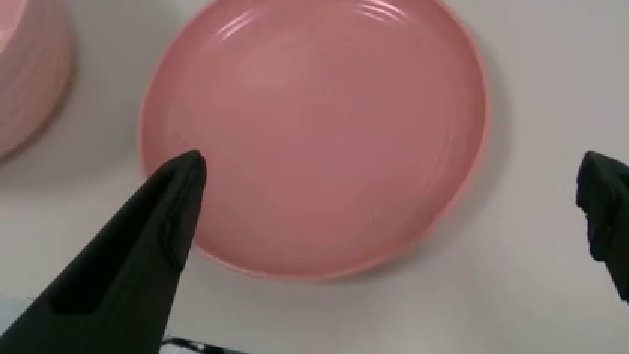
What's the range from the camera to the plate at (316, 119)?
=> 10.3 in
For this image, is the camera closer to the spot at (415, 17) or not, when compared with the spot at (152, 36)?
=> yes
Work out how far the spot at (437, 335) is from the camera's viewpoint.
=> 8.2 in
Can you tell me whether the spot at (138, 99) or the spot at (302, 228) is closer to the camera?
=> the spot at (302, 228)
For this image, determine the depth of the spot at (566, 117).
=> 9.2 in
Is the gap between the camera and the spot at (460, 65) smaller than 5.2 in?
=> no
Q: distance between the spot at (152, 36) and the plate at (316, 119)?
=> 4.7 in
